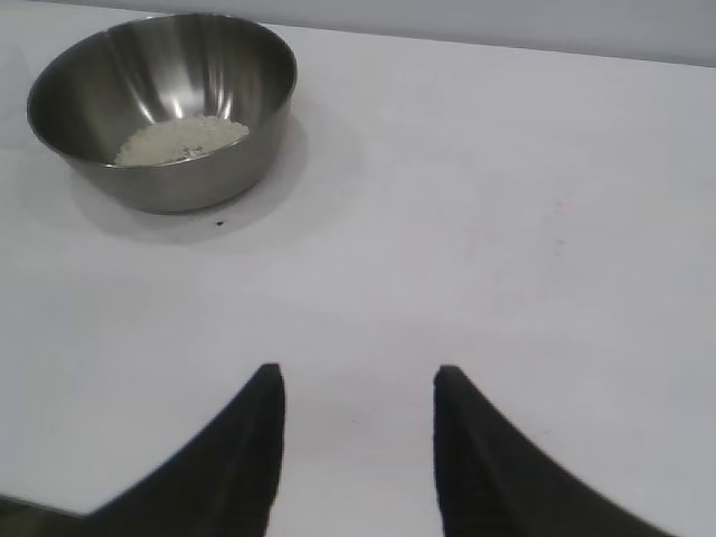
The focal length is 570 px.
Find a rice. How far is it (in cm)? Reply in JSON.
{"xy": [172, 140], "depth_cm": 50.1}
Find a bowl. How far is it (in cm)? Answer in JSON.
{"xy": [142, 73], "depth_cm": 50.5}
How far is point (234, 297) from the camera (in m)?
0.393
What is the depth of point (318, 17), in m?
0.712
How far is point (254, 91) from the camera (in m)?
0.507
